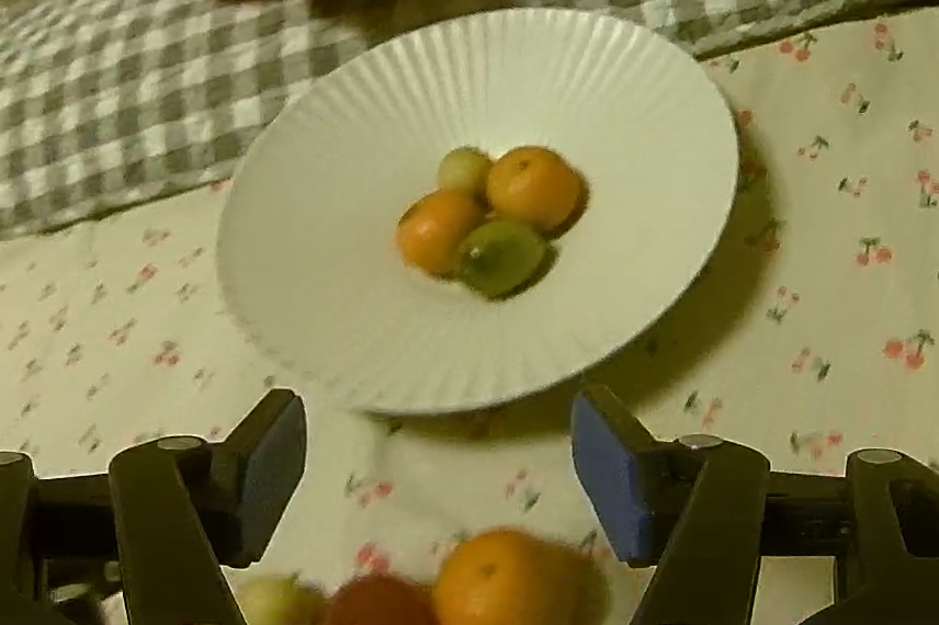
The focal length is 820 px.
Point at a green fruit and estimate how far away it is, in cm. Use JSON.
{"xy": [502, 256], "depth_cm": 29.5}
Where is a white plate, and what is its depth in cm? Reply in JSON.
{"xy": [319, 285], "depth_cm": 31.9}
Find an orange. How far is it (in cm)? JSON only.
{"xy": [508, 577], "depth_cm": 20.5}
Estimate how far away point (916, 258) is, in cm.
25.9
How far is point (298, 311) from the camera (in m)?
0.305
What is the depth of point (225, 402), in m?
0.318
